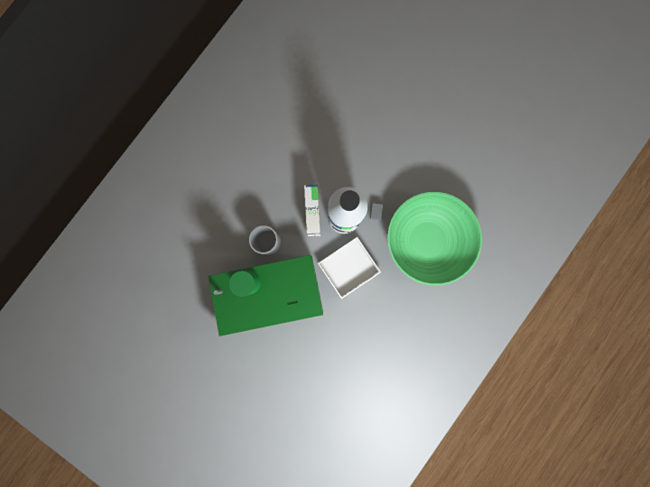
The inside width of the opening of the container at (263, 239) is 1.9 in.
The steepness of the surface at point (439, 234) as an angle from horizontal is 0 degrees.
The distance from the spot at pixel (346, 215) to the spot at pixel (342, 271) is 7.1 in.
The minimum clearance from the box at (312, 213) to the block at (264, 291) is 1.6 in.
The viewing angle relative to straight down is 4 degrees.
